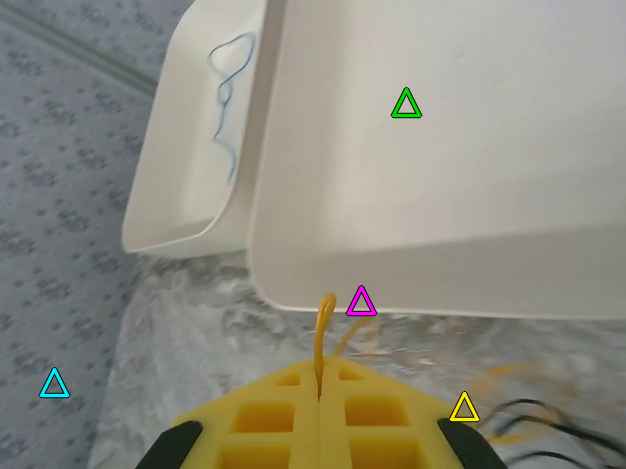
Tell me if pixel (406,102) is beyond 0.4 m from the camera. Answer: No.
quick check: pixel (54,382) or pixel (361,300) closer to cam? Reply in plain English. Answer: In this photo, of pixel (54,382) and pixel (361,300), the one closer to the camera is pixel (361,300).
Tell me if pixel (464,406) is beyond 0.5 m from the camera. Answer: No.
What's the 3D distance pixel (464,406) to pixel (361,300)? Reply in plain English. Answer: From pixel (464,406) to pixel (361,300) it is 0.086 m.
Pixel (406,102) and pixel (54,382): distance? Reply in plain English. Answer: The vector from pixel (406,102) to pixel (54,382) has a length of 0.659 m.
